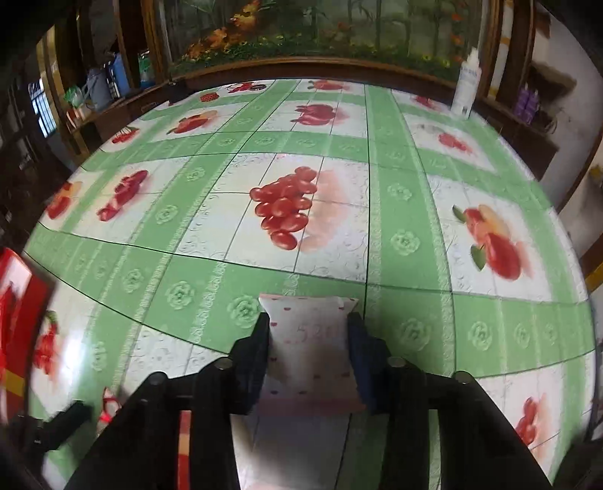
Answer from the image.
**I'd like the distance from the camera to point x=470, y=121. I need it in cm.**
The camera is 33.8cm from point x=470, y=121.

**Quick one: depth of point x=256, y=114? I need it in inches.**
Its depth is about 11.9in.

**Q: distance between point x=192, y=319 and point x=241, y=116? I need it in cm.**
31.0cm or so.

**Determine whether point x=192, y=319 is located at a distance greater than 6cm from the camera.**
yes

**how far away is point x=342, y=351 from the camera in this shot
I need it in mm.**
The depth is 105mm.

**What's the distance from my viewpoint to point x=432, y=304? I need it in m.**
Somewhere near 0.134m.

